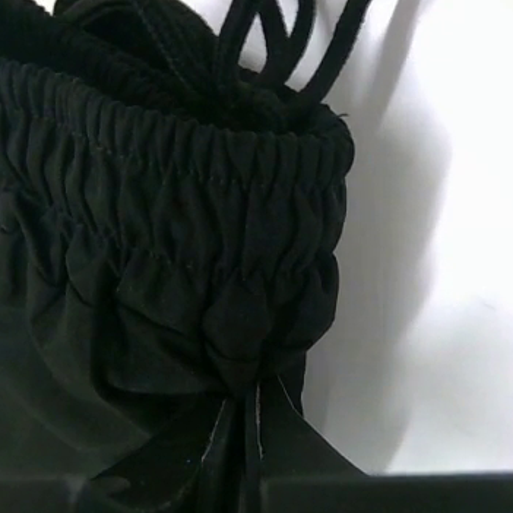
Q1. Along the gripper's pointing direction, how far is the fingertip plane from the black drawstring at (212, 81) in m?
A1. ~0.041m

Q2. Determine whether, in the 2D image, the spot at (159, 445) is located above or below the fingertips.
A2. Below

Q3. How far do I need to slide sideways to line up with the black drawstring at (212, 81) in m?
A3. Left: 0.007m

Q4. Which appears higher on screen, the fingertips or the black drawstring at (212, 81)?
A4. The black drawstring at (212, 81)

